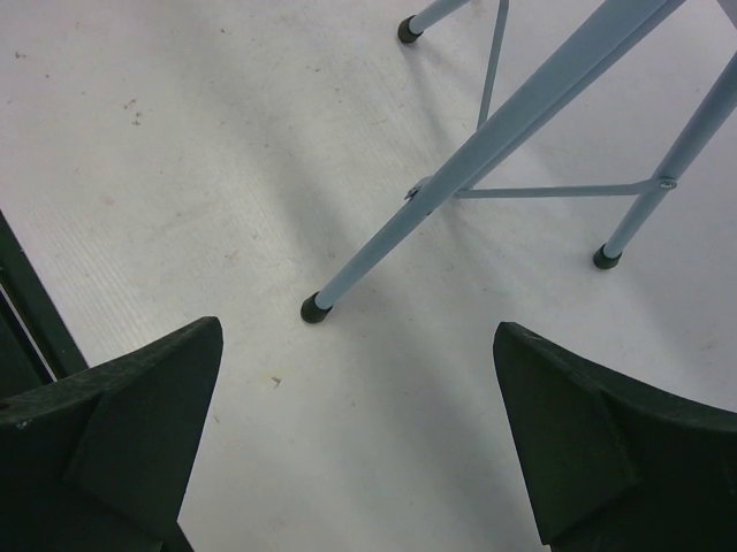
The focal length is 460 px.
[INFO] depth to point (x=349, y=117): 386 millimetres
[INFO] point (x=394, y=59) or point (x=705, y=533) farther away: point (x=394, y=59)
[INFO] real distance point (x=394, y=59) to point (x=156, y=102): 206 millimetres
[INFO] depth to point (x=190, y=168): 356 millimetres
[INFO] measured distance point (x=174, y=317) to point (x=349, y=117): 216 millimetres
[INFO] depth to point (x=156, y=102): 360 millimetres
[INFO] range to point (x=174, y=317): 336 millimetres
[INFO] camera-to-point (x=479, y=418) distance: 362 millimetres
